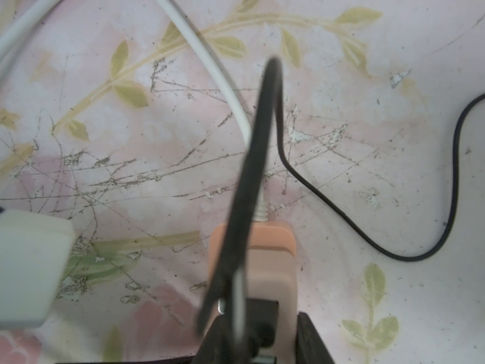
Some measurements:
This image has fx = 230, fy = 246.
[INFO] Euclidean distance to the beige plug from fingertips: 2.5 centimetres
